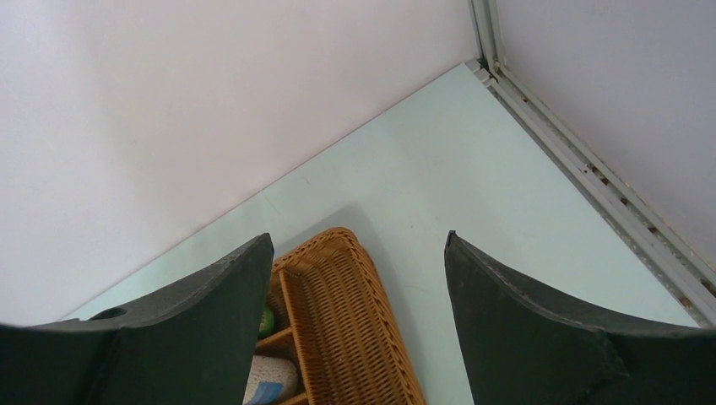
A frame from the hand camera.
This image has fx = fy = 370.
How far left/right must the TCP travel to sit in line with the wicker tray located at (336, 337)?
=> 3.3 centimetres left.
How far ahead of your fingertips is the wicker tray located at (336, 337), counting only the way the gripper faces?
=> About 9.1 centimetres.
